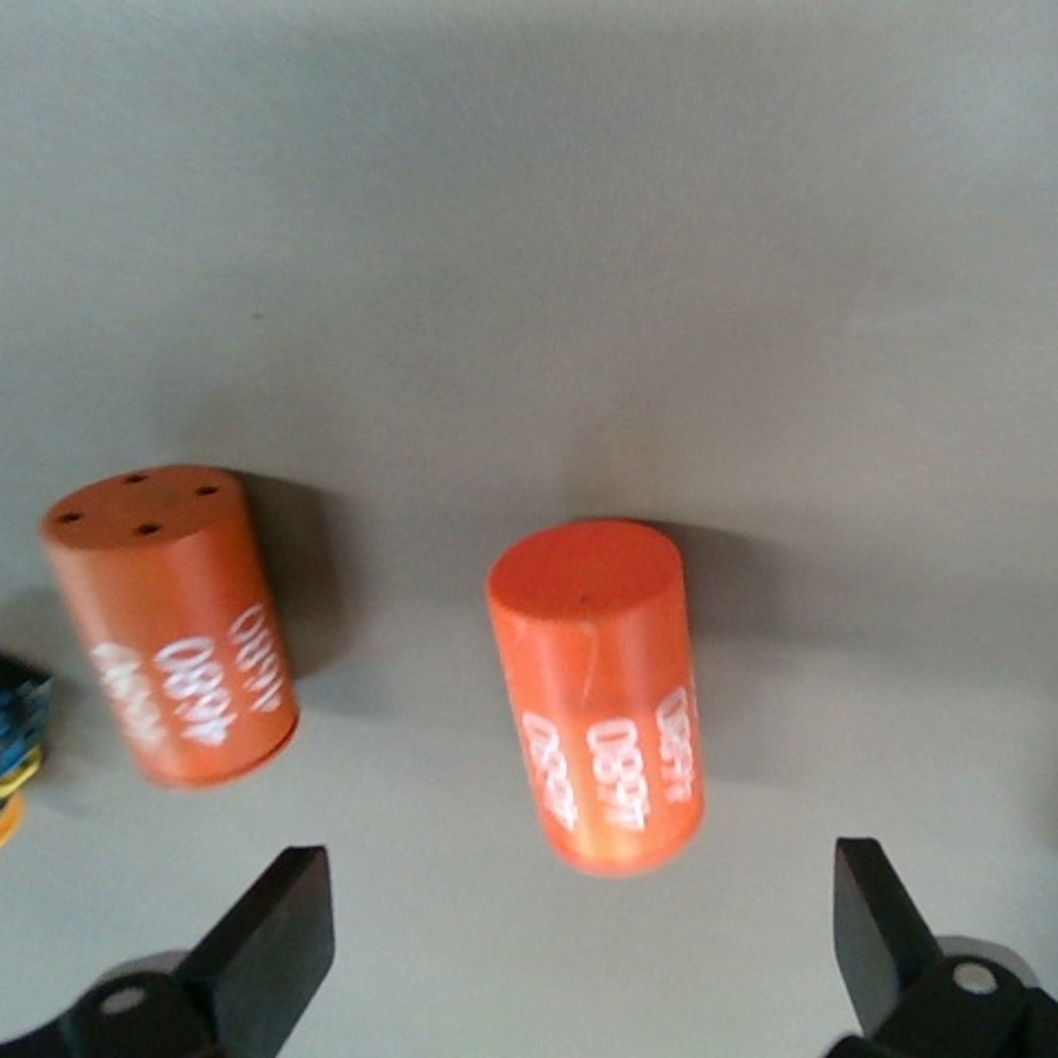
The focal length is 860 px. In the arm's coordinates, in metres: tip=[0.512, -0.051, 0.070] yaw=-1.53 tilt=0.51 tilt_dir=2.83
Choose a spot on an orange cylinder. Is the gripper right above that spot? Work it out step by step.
Orange cylinder: at (153, 549)
Spot straight below the gripper: (626, 724)
Error right in the image ≈ -0.115 m
Error up in the image ≈ 0.032 m
Image right, in the arm's axes = (cos(yaw), sin(yaw)) = (cos(-1.53), sin(-1.53)) = (0.041, -0.999)
Image up, in the arm's axes = (-sin(yaw), cos(yaw)) = (0.999, 0.041)
Move = error right · image right + error up · image up = -0.115 · (0.041, -0.999) + 0.032 · (0.999, 0.041) = (0.027, 0.116) m
Target = tip + move = (0.512, -0.051) + (0.027, 0.116) = (0.539, 0.065) m
Length of the move = √(0.027² + 0.116²) = 0.119 m
Lined up (within 0.02 m)? 0.119 ≥ 0.02, so no
